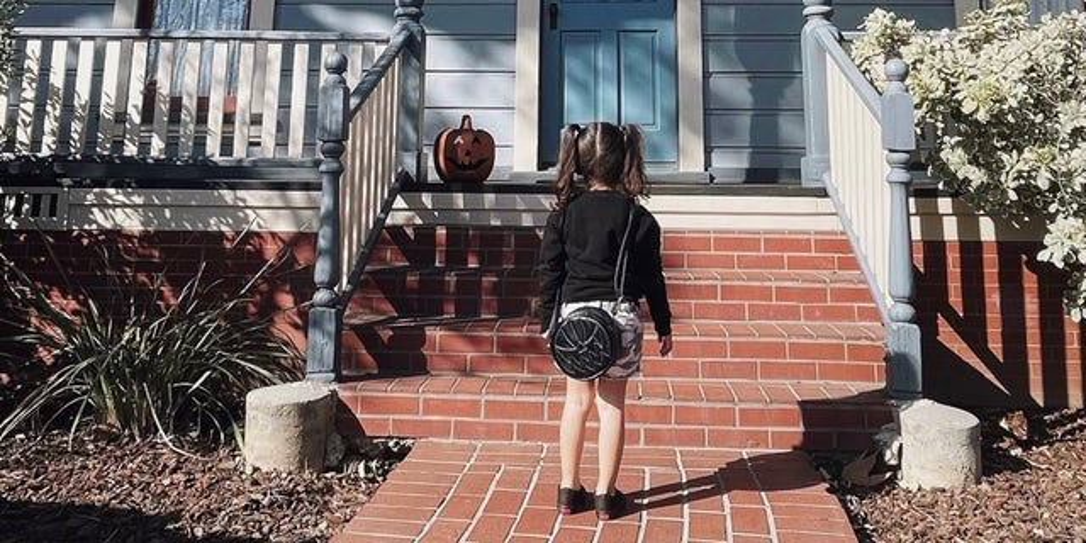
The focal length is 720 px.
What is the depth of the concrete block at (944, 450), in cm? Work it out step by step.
Edge pixels: (930, 399), (930, 490)
Actual span ~ 32.5 cm
Span in pixels = 490 - 399 = 91 px
Distance from the camera = focal length * actual span / span in pixels = 720 * 32.5 / 91 = 257.1 cm
